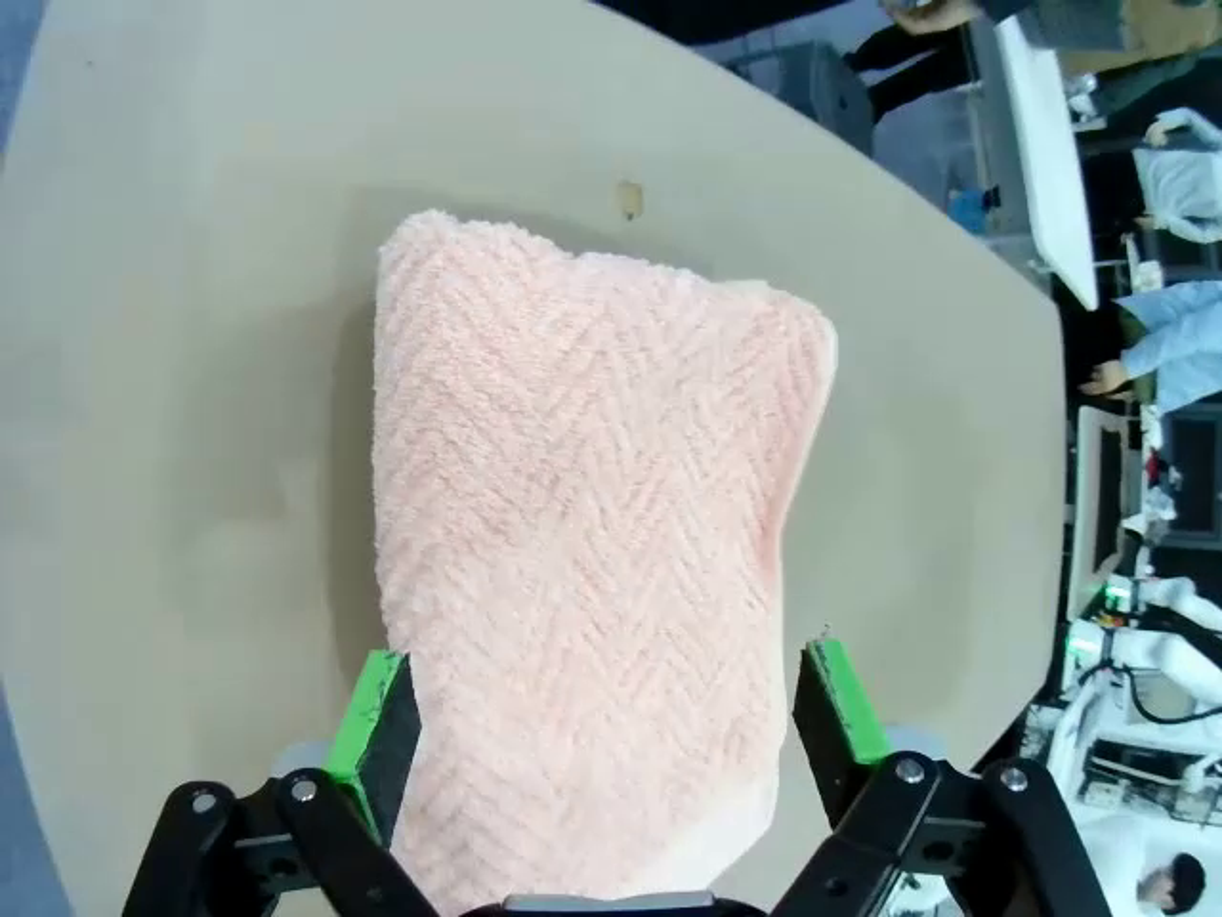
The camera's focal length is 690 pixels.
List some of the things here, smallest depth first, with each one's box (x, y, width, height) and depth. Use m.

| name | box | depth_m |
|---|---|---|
| white table | [0, 0, 1064, 915] | 0.184 |
| pink towel | [372, 212, 462, 703] | 0.213 |
| white table | [970, 17, 128, 292] | 0.906 |
| white table | [1065, 407, 67, 214] | 1.708 |

